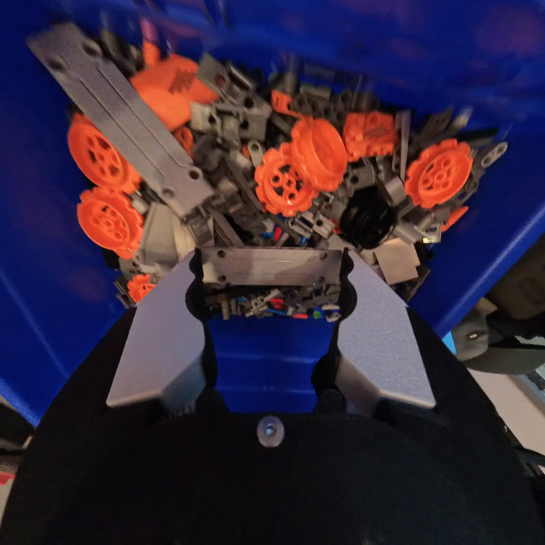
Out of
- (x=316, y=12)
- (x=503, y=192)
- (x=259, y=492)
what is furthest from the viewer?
(x=503, y=192)

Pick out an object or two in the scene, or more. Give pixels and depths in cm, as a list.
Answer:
- flat grey panel [270,266]: 13.9 cm
- blue bin [44,265]: 12.5 cm
- black tyre [367,219]: 14.1 cm
- long grey beam panel [123,118]: 10.8 cm

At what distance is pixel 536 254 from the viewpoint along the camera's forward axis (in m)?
0.19

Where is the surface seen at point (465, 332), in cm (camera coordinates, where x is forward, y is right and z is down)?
(24.2, 20.5, 6.4)

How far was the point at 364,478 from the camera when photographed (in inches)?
1.68

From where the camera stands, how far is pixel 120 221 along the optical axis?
144 millimetres

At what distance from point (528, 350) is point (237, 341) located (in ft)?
2.09

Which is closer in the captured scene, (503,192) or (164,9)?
(164,9)

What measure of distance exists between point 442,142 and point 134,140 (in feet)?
0.56

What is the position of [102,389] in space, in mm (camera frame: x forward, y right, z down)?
(61, -45, 31)

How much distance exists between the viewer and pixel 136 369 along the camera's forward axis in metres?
0.07

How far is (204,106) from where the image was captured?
114mm

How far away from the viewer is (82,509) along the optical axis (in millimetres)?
39

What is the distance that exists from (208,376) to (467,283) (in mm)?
192

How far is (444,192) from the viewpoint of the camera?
15.1cm

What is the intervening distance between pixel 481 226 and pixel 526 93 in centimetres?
9.6

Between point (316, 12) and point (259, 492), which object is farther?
point (316, 12)

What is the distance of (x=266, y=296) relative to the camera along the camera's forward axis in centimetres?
20.4
